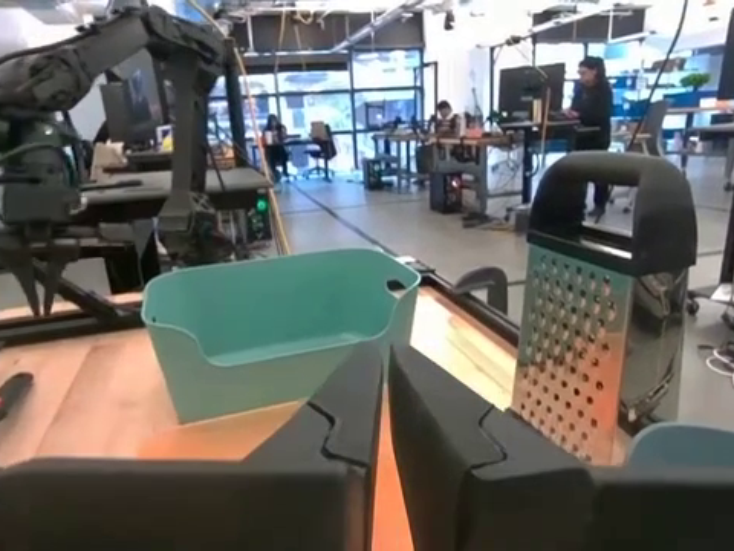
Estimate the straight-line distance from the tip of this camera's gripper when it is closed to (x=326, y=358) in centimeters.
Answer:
37.8

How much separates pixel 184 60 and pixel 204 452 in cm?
52.2

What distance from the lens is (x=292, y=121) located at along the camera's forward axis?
5.683m

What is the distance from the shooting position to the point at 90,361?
62.5cm

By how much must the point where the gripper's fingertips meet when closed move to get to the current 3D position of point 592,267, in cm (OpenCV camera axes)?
(15.6, -2.5, 25.2)

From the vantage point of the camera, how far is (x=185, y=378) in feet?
1.482

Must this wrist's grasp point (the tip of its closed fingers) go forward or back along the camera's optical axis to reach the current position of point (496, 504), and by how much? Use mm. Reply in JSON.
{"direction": "back", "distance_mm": 59}

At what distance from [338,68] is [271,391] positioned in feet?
18.530

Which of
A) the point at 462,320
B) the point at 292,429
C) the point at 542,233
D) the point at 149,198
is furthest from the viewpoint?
the point at 149,198

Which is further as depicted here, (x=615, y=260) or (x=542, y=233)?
(x=542, y=233)

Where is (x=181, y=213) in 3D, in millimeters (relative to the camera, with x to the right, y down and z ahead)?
(-265, -88, 694)

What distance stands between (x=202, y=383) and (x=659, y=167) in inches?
15.87

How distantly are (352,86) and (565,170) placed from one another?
5622 millimetres

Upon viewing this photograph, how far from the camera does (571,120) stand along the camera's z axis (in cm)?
422.6

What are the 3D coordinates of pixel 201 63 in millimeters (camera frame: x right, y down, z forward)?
(-232, -295, 679)

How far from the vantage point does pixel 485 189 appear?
4.739 meters

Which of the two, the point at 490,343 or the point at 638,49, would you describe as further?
the point at 638,49

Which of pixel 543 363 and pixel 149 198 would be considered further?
pixel 149 198

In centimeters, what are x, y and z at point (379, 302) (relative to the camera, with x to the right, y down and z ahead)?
(1.5, 3.3, 61.3)

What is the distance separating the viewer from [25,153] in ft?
1.537

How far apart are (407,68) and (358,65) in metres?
0.553

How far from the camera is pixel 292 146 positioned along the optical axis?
5667 mm

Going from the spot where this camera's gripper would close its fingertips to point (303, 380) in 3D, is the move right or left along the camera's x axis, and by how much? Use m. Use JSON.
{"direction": "left", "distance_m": 0.068}

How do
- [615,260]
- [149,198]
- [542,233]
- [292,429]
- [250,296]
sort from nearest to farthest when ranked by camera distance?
[292,429] → [615,260] → [542,233] → [250,296] → [149,198]

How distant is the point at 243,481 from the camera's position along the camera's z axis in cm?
3.4

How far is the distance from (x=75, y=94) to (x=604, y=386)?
0.564m

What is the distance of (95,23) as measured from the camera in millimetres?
549
